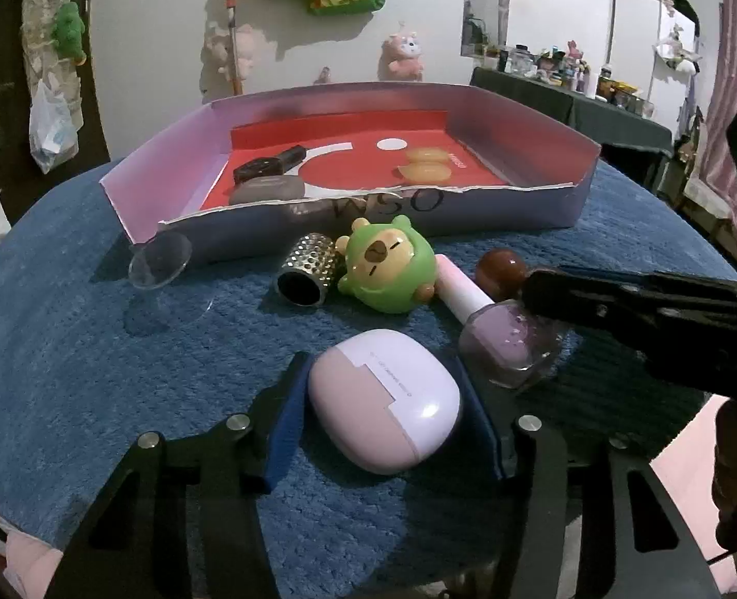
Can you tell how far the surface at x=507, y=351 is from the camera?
Roughly 11.3 centimetres from the viewpoint.
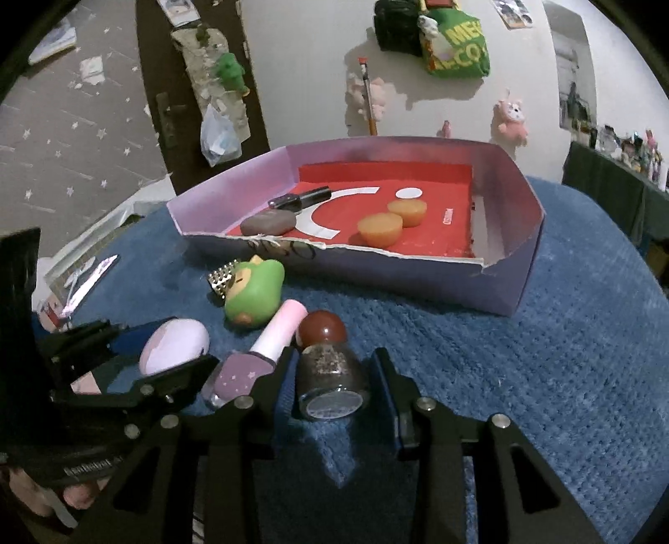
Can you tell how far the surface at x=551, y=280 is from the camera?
Roughly 14.3 centimetres from the viewpoint.
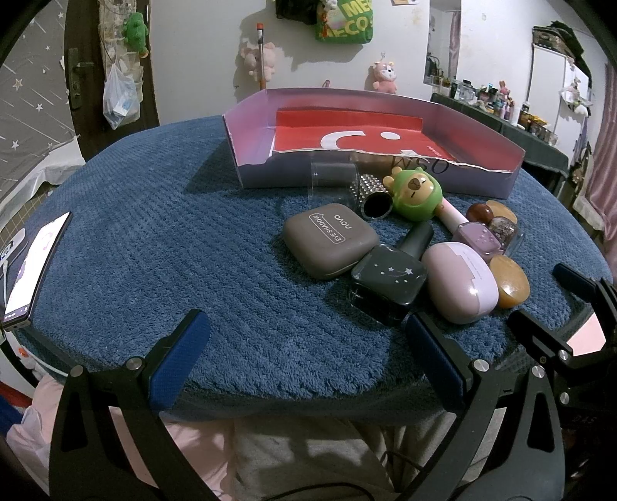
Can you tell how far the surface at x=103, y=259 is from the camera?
Roughly 13.9 centimetres from the viewpoint.
